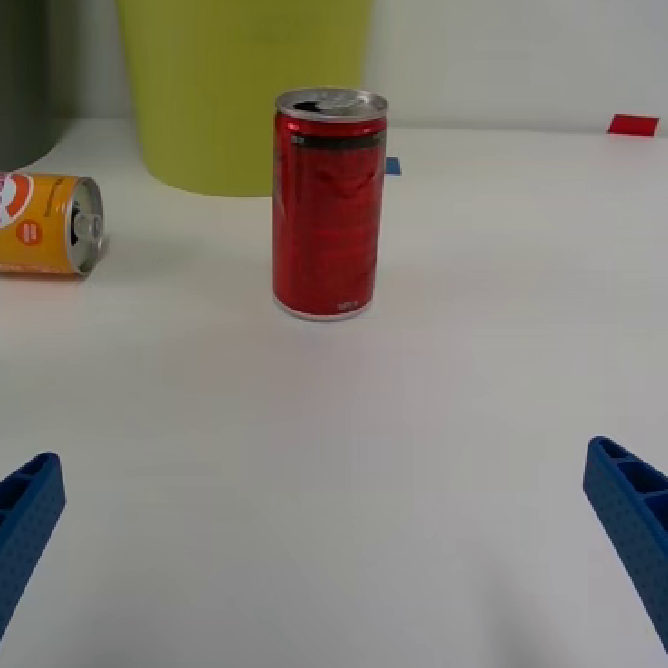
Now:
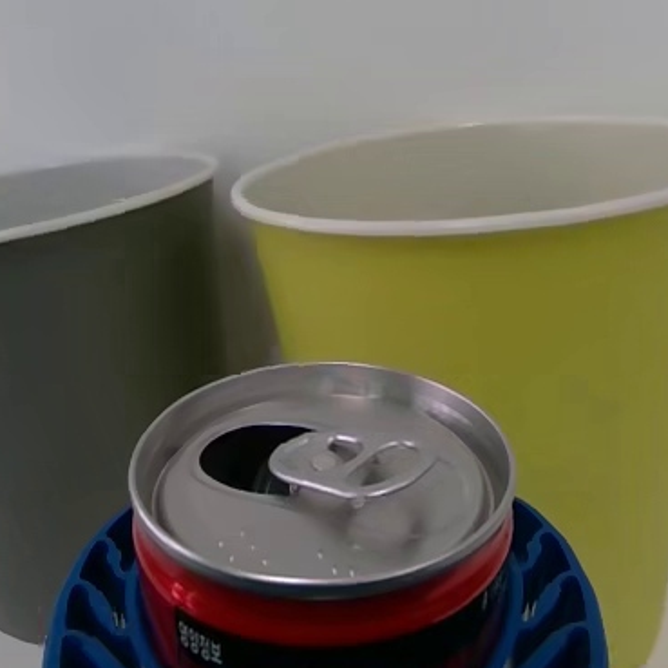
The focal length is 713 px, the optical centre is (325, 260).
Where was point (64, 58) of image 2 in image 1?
out of view
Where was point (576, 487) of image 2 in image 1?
[292, 16]
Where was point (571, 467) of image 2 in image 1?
out of view
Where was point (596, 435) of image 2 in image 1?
out of view
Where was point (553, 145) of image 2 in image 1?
out of view
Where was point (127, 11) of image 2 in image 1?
out of view
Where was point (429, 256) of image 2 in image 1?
out of view
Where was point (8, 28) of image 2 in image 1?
out of view
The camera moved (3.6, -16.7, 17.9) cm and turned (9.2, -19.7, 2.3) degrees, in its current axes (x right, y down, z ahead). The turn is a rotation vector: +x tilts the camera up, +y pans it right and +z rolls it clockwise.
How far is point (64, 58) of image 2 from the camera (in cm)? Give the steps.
Match in image 1: out of view, so can't triangulate
Estimated depth ≈ 44.2 cm
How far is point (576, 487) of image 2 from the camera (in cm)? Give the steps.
Match in image 1: (292, 16)
Lens distortion: small
Corrected for the turn = (292, 16) rotated by (-9.2, 19.7, -2.3) degrees = (533, 128)
Parallax in y = 128 - 487 = -359 px
Pixels from centre = 128 - 260 = -132 px
Depth = (focal length × move down - pixels from centre × move ahead) / parallax = (713 × (-16.7) - (-132) × 17.9) / (-359) = (-11907.1 - (-2362.8)) / (-359) = -9544.3 / (-359) = 26.6 cm
